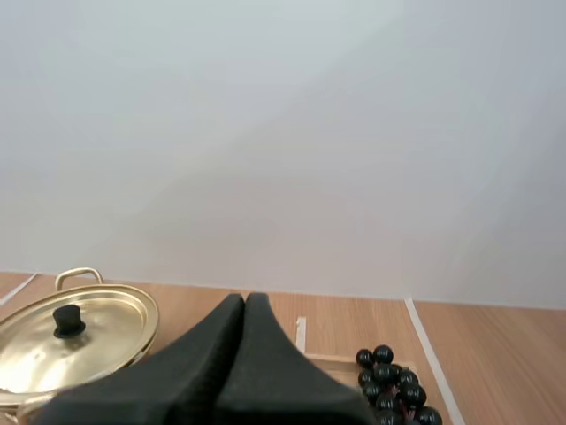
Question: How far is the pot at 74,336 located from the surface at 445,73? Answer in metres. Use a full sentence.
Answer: The surface at 445,73 lies at a distance from the pot at 74,336 of about 0.498 metres.

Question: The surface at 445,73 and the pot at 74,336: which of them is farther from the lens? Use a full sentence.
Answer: In terms of distance to the camera, between the surface at 445,73 and the pot at 74,336 the larger belongs to the surface at 445,73.

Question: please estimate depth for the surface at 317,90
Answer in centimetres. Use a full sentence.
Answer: The camera is separated from the surface at 317,90 by 42.3 centimetres.

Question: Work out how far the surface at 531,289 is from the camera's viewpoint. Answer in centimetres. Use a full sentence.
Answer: The surface at 531,289 appears at a camera distance of 51.0 centimetres.

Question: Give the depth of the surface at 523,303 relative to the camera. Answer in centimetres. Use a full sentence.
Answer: The surface at 523,303 appears at a camera distance of 52.0 centimetres.

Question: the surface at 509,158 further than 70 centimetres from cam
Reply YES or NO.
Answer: NO

